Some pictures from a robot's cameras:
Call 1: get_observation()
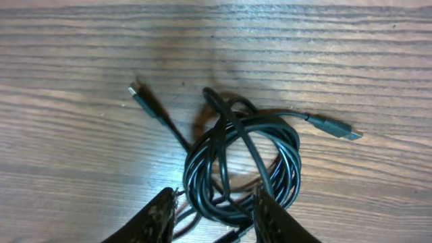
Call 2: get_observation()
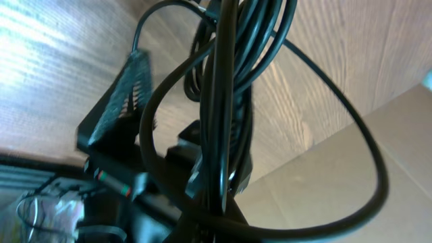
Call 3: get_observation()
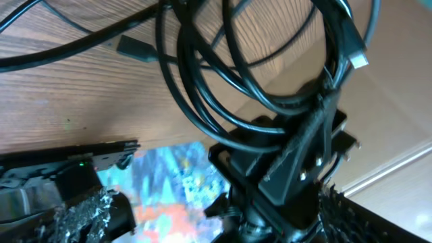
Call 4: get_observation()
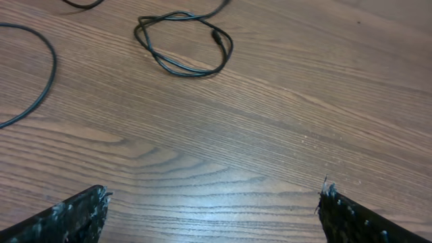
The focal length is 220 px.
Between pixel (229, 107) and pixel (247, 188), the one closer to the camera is pixel (247, 188).
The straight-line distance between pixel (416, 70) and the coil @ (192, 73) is 53 centimeters.
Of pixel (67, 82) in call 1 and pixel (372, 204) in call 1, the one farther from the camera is pixel (372, 204) in call 1.
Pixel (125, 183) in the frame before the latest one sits 113 centimeters from the camera.
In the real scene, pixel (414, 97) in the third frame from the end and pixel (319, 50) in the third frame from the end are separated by 55 centimeters, point to point.
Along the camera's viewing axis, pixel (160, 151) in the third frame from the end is 43 centimeters out.
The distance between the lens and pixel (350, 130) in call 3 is 69 centimeters.
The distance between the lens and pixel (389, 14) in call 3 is 64 centimeters.
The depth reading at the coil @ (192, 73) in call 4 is 34 centimeters.
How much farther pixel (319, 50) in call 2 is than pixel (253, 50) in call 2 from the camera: 26 centimeters.
